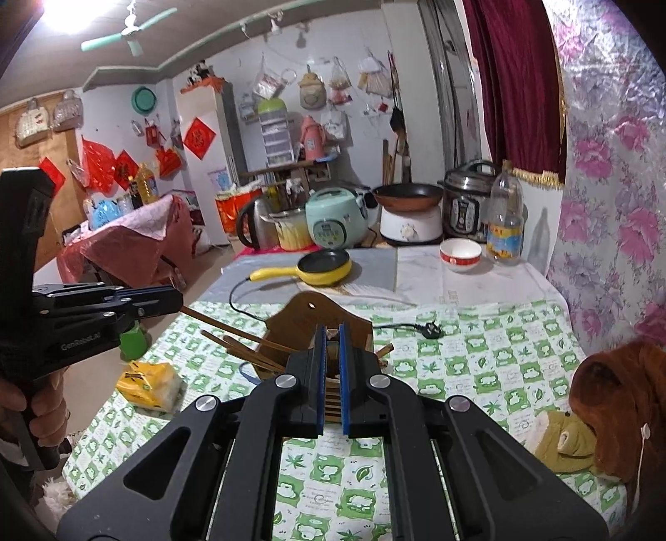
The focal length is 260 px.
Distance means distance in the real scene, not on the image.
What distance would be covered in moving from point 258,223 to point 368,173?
5.158 feet

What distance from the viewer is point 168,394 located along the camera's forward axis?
0.361m

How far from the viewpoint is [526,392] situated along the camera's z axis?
0.282 m

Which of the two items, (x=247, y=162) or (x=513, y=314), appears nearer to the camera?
(x=513, y=314)

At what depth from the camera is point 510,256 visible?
596 mm

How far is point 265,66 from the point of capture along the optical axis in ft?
6.194

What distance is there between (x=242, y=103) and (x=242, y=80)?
0.866 feet

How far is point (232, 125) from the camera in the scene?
2.153 m

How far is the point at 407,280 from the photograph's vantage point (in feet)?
2.121

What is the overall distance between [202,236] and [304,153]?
1478mm

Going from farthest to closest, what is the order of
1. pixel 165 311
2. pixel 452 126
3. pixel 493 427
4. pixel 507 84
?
1. pixel 452 126
2. pixel 507 84
3. pixel 165 311
4. pixel 493 427

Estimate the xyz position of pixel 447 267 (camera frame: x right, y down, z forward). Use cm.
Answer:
(30.8, 0.3, 64.9)

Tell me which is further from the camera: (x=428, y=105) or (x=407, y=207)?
(x=428, y=105)

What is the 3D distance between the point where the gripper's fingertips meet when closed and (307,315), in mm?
188

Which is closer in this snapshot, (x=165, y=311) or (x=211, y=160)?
(x=165, y=311)

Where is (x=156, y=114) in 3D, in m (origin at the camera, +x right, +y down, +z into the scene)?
(-2.084, -1.791, 2.075)

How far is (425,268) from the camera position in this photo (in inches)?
26.95

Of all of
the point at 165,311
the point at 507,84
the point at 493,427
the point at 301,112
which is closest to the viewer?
the point at 493,427

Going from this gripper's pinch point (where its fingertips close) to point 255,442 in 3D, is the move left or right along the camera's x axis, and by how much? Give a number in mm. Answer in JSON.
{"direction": "left", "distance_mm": 21}

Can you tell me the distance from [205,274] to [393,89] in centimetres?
233.8

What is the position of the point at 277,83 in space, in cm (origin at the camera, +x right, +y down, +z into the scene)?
(-53.6, -176.0, 195.9)

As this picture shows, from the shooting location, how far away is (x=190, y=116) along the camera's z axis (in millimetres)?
1911

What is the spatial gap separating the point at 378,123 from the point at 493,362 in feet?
7.275

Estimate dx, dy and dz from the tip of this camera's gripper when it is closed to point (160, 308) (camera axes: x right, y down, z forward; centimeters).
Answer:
(-12.1, -0.7, 1.7)

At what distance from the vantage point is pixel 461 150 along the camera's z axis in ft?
6.278

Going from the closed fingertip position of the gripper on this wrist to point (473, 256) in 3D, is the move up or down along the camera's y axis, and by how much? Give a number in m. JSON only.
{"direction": "up", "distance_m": 0.063}

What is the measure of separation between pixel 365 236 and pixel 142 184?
63.60 inches
